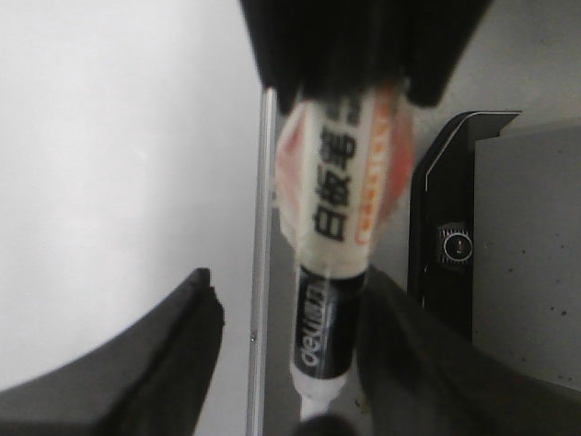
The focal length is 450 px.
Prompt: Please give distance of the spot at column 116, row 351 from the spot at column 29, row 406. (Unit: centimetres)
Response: 1.8 centimetres

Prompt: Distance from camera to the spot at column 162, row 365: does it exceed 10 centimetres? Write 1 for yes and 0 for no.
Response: 0

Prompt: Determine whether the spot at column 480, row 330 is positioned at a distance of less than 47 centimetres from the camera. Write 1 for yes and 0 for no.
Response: 0

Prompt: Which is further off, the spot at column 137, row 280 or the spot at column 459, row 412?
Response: The spot at column 137, row 280

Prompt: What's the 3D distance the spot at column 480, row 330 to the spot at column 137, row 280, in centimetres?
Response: 63.1 centimetres

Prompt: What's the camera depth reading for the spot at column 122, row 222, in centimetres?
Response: 27.0 centimetres

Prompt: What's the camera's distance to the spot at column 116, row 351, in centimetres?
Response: 7.9 centimetres

